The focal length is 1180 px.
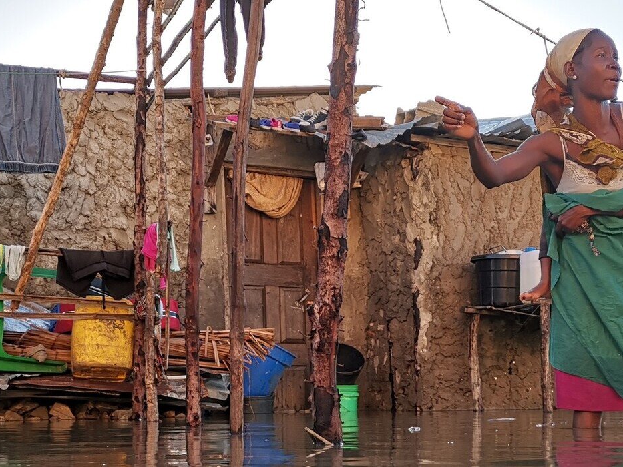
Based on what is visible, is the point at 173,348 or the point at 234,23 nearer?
the point at 234,23

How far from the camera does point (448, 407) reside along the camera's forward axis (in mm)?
12199

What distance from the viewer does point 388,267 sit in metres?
12.5

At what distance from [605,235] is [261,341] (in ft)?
20.2

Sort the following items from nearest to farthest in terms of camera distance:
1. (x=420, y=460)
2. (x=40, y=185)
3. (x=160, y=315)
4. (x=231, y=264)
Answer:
(x=420, y=460) → (x=231, y=264) → (x=160, y=315) → (x=40, y=185)

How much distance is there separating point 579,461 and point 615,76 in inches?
67.3

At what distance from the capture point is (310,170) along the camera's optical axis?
41.7ft

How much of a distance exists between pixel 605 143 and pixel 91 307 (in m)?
5.88

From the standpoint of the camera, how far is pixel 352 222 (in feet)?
42.3

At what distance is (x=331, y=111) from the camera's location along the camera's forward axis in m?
5.35

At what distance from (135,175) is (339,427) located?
3777 millimetres

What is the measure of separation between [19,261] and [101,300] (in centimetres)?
72

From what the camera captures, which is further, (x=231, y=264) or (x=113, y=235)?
(x=113, y=235)

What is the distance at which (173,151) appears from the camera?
39.5 feet

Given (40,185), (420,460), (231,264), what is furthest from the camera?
(40,185)

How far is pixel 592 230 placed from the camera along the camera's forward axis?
4.57 meters

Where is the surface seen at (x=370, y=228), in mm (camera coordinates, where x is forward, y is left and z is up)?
(12706, -634, 54)

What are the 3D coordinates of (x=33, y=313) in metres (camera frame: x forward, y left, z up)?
(9.23, 2.16, -0.62)

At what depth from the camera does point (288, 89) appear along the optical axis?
12590 millimetres

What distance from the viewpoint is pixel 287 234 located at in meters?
12.9

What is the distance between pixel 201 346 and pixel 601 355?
20.1 ft

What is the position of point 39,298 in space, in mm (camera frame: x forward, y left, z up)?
(9307, 2128, -510)
